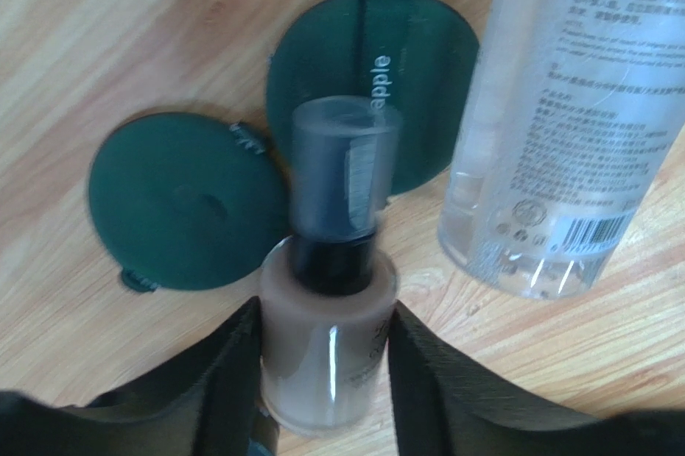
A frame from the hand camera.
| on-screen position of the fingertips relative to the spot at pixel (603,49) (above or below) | Below |
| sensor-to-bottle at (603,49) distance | 7.5 cm |
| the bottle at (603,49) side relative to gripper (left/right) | Right |
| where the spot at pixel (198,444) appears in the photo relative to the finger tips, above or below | Below |
